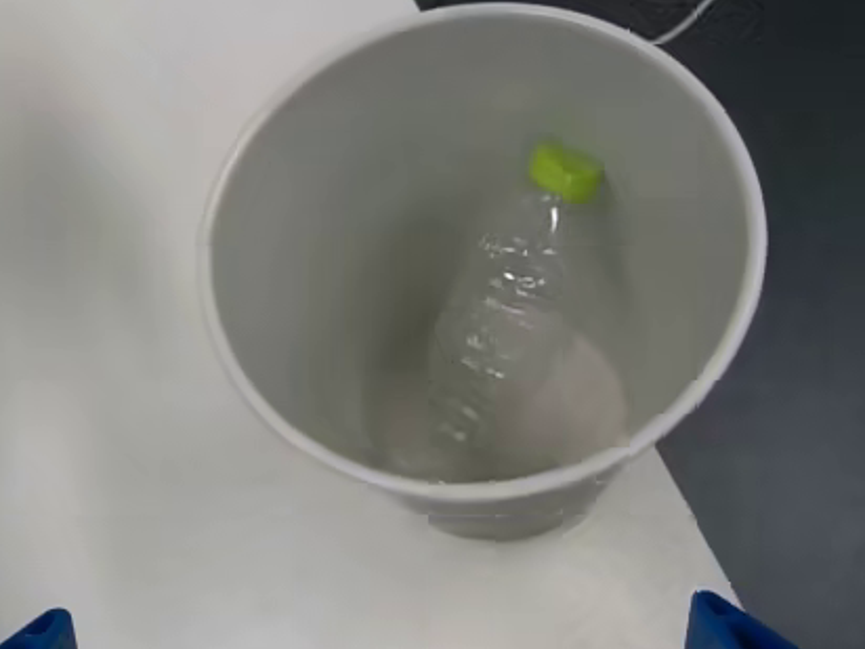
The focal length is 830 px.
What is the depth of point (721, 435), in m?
1.230
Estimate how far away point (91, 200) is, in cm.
64.2
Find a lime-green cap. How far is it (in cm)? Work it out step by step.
Position in the image: (574, 177)
Edge pixels: (532, 156), (598, 189)
Apparent size = sqrt((598 - 532)^2 + (189 - 156)^2) = 74 px
Physical size: about 3.4 cm
Distance = focal length * physical size / apparent size = 830 * 3.4 / 74 = 38.1 cm
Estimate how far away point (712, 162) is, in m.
0.315
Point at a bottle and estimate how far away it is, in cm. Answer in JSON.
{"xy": [509, 364], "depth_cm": 49.2}
